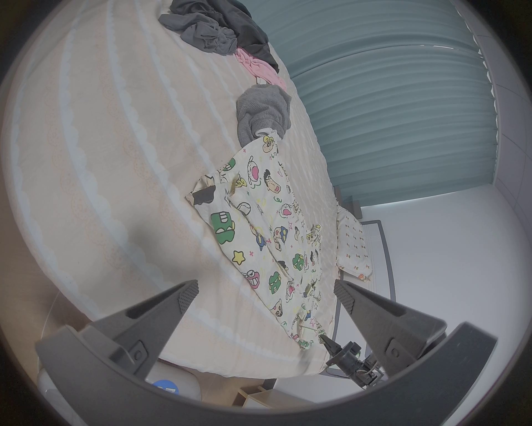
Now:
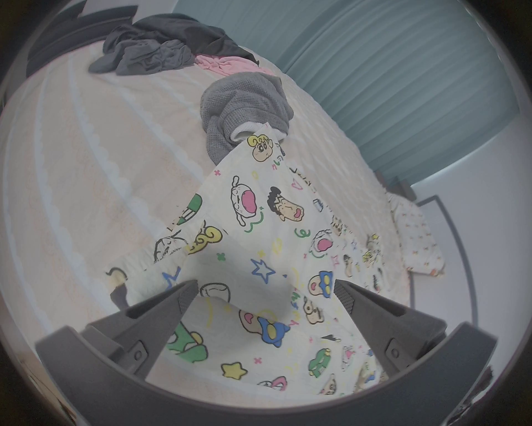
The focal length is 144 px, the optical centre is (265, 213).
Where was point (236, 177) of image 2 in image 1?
[251, 157]
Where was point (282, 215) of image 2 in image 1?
[268, 187]
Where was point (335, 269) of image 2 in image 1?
[289, 230]
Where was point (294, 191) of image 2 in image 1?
[277, 176]
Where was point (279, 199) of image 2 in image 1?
[269, 178]
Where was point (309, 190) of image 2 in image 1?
[285, 179]
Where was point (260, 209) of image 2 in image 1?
[260, 179]
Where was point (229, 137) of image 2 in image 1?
[254, 132]
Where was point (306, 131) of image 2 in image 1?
[292, 138]
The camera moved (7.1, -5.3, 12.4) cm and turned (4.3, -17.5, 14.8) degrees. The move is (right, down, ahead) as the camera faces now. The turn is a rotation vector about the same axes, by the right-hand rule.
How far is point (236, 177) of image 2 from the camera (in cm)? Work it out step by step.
In image 1: (251, 157)
Lens distortion: small
Corrected for the turn = (251, 157) rotated by (-4.3, 17.5, -14.8) degrees = (282, 169)
Shift in x = 282 - 236 = 46 px
Pixels from centre = 282 - 265 = 17 px
Depth = (focal length × move right - pixels from centre × move ahead) / shift = (144 × 7.1 - 17 × 12.4) / 46 = (1022.4 - 210.8) / 46 = 811.6 / 46 = 17.6 cm
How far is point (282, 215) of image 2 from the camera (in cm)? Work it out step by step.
In image 1: (268, 187)
Lens distortion: small
Corrected for the turn = (268, 187) rotated by (-4.3, 17.5, -14.8) degrees = (307, 191)
Shift in x = 307 - 282 = 25 px
Pixels from centre = 307 - 265 = 42 px
Depth = (focal length × move right - pixels from centre × move ahead) / shift = (144 × 7.1 - 42 × 12.4) / 25 = (1022.4 - 520.8) / 25 = 501.6 / 25 = 20.1 cm
